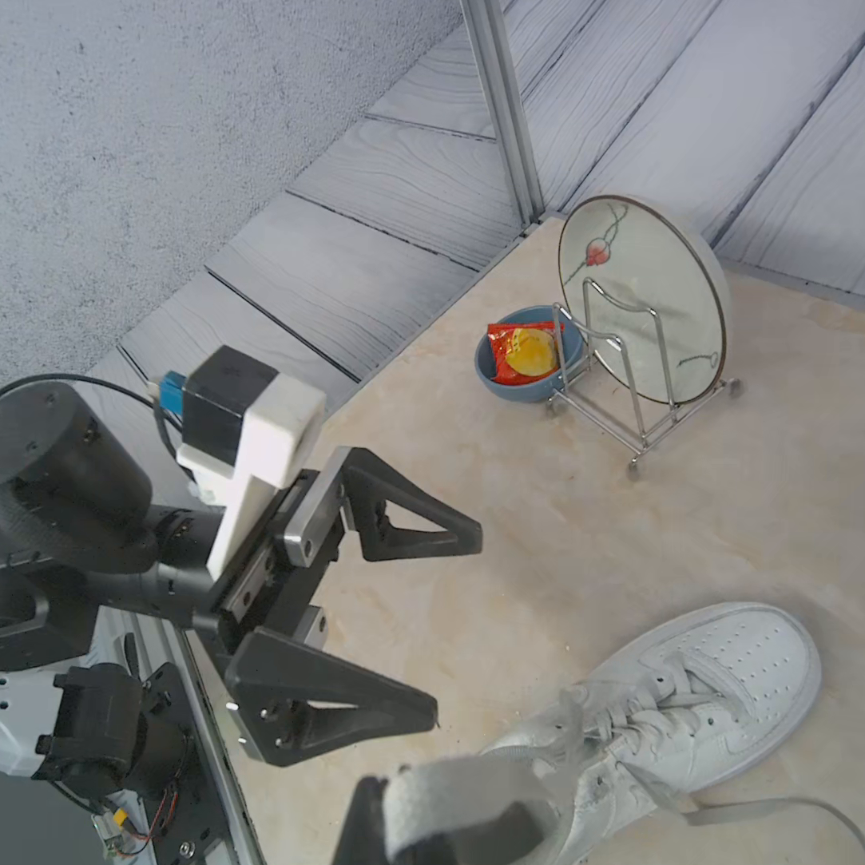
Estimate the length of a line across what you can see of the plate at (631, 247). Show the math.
Physical span ≈ 16.8 cm
Edge pixels: (580, 205), (720, 376)
Span in pixels = √((720 - 580)² + (376 - 205)²) = 221 px
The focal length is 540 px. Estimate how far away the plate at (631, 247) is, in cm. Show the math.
Depth = focal length · physical span / span in pixels = 540 · 16.8 / 221 = 41.0 cm
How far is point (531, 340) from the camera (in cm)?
57.7
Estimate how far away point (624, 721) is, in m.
0.314
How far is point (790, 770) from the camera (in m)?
0.341
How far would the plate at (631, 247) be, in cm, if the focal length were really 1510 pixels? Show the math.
Depth = focal length · physical span / span in pixels = 1510 · 16.8 / 221 = 114.8 cm
